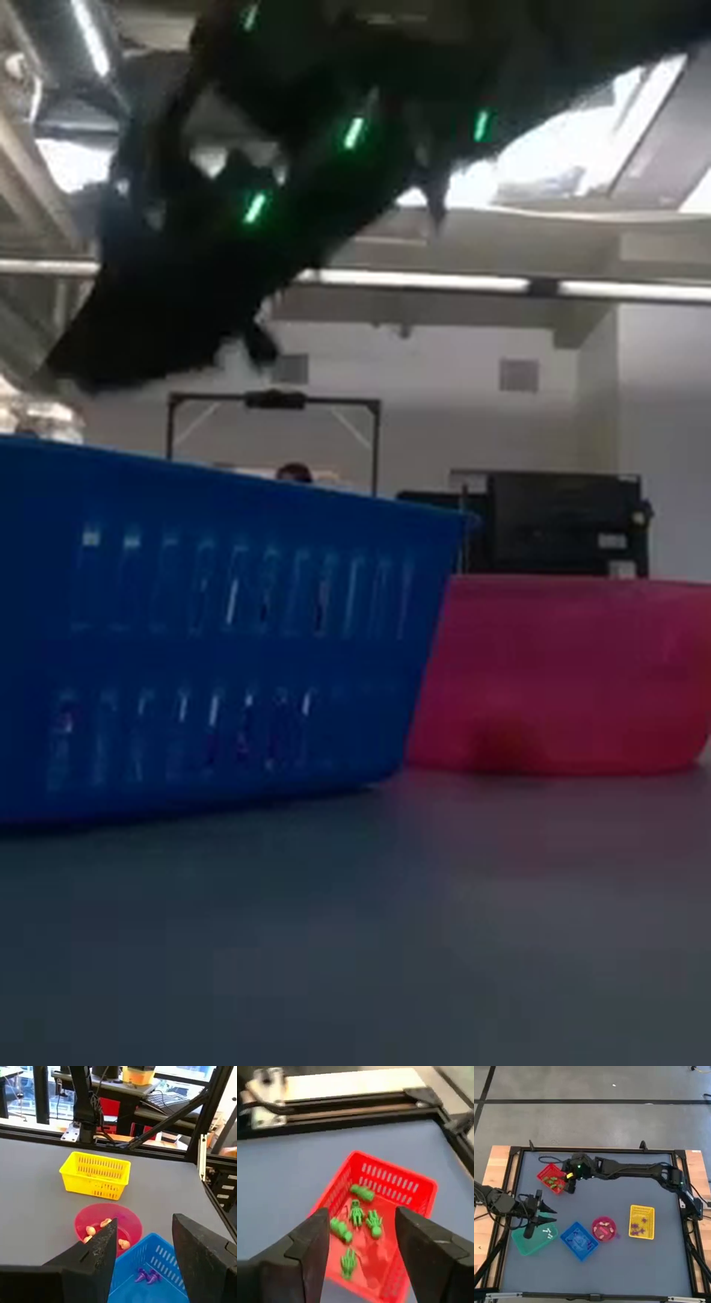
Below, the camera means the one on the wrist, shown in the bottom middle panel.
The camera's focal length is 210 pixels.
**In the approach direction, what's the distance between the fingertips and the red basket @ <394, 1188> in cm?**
About 17.0 cm along the axis.

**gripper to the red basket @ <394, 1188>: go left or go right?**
That's right.

